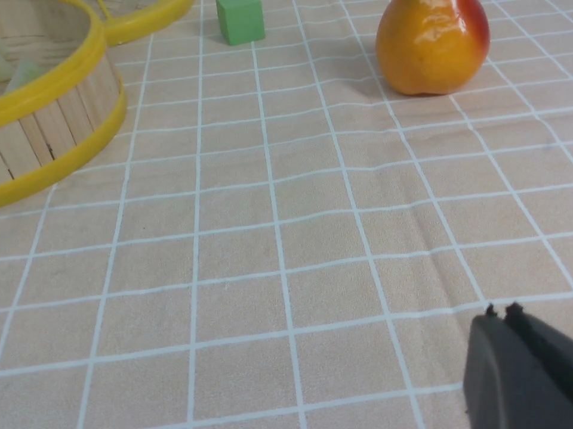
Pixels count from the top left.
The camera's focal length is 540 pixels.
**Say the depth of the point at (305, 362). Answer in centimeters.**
25.1 cm

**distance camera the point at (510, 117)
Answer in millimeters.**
382 mm

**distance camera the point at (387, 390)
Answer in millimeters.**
237 mm

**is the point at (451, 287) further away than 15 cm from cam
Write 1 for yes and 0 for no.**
1

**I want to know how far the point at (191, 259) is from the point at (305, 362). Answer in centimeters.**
9.5 cm

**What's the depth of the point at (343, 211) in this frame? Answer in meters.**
0.325 m

